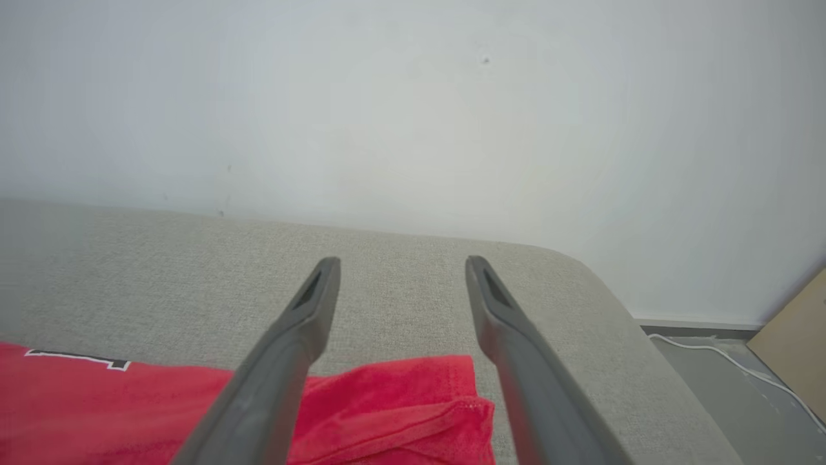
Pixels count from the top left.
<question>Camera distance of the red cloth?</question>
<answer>180 mm.</answer>
